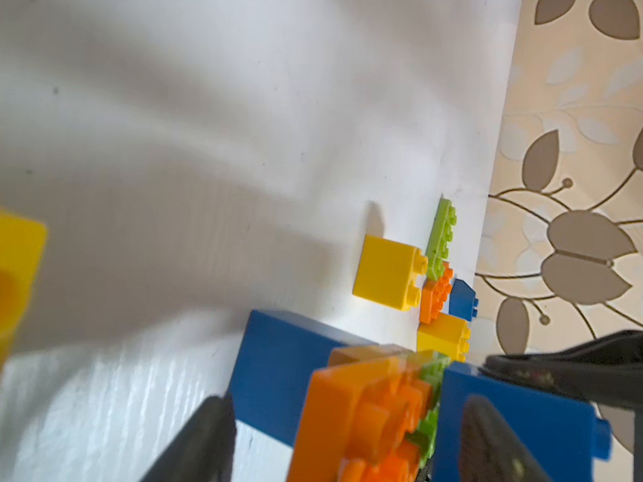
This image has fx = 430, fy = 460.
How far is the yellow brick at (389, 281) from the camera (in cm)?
21.2
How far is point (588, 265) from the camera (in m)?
0.73
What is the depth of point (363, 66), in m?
0.19
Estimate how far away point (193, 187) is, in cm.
11.1
